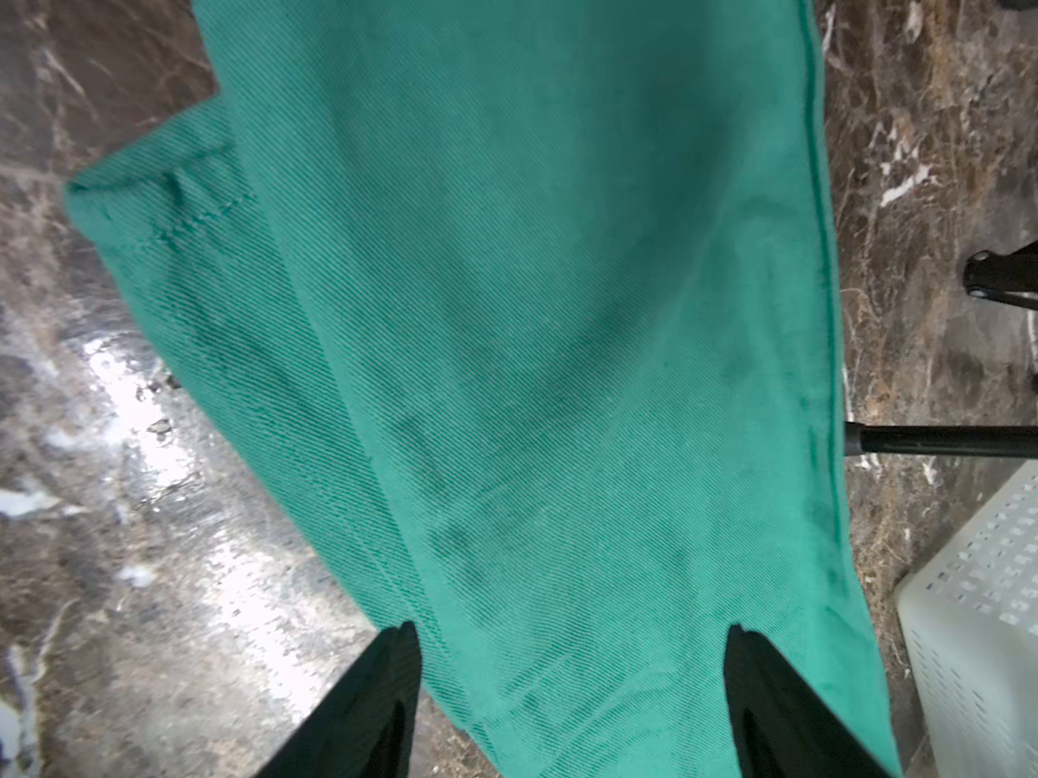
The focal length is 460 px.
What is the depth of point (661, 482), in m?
0.196
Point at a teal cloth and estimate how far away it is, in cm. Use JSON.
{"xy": [468, 257], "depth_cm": 15.4}
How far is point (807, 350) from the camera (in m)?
0.221
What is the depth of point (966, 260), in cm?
26.7
